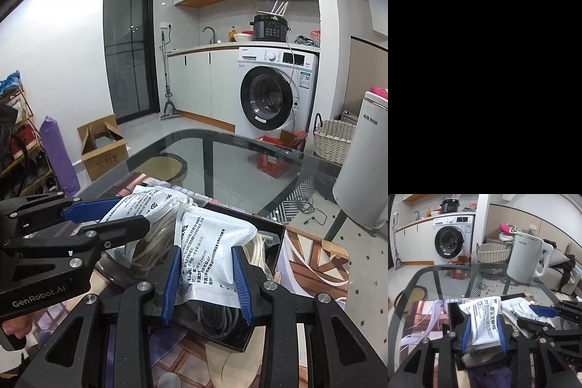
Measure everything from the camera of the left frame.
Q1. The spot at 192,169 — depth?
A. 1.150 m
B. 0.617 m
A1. B

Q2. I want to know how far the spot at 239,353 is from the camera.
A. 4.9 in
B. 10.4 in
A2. A

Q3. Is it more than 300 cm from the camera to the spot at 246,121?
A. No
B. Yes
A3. A

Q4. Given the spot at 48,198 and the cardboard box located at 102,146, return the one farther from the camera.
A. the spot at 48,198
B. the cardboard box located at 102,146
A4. B

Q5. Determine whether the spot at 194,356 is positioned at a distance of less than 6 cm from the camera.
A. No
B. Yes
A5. A

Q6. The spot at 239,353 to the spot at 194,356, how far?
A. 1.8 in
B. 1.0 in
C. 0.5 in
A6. A

